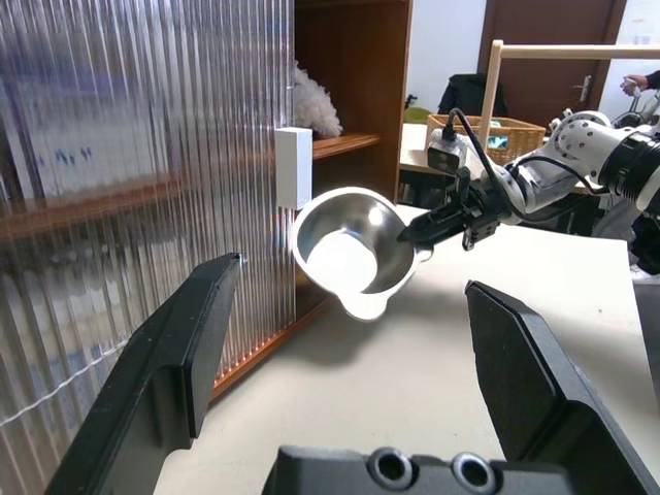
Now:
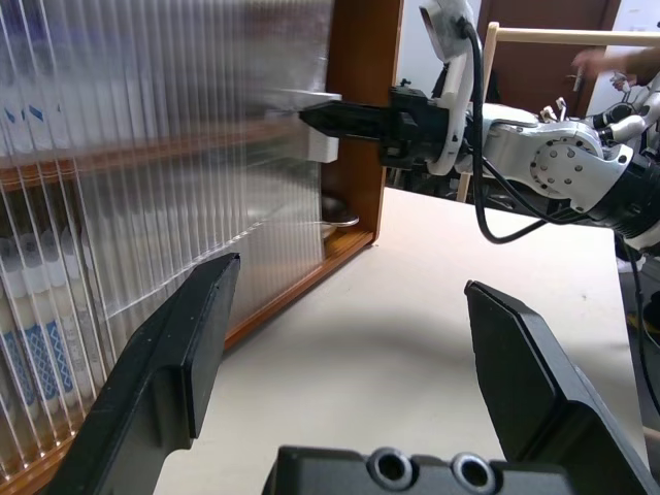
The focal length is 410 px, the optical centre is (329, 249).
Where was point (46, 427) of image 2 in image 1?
hidden
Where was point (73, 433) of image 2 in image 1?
hidden
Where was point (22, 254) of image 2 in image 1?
[68, 283]
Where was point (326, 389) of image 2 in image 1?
[348, 406]
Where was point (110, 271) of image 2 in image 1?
[145, 297]
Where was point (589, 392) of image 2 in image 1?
on the gripper
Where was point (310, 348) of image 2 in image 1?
[331, 365]
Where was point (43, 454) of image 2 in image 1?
hidden
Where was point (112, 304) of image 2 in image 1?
hidden
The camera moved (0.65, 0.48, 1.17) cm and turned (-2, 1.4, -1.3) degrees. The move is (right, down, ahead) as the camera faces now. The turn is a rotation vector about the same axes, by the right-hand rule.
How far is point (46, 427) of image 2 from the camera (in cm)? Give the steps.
Same point in image 1: hidden, so can't triangulate
Depth by eye ≈ 20.4 cm
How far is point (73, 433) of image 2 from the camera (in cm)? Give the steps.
Same point in image 1: hidden, so can't triangulate
Depth by eye ≈ 21.7 cm
